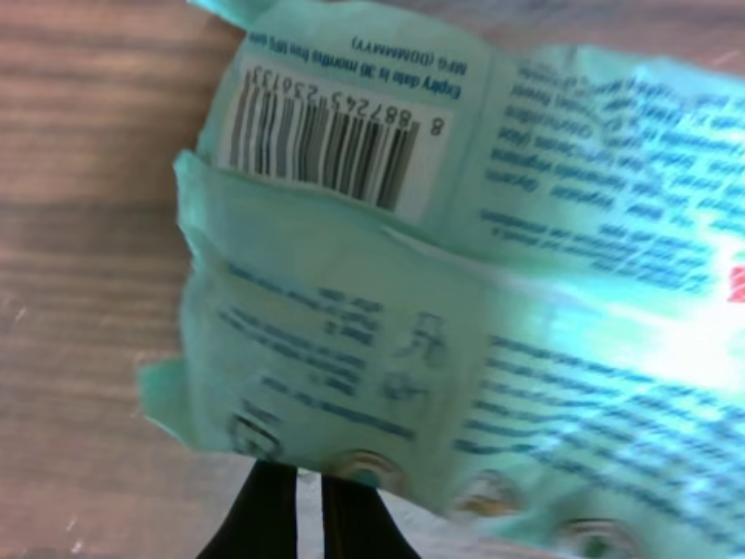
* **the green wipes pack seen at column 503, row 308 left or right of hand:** Right.
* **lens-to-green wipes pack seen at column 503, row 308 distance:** 8 cm.
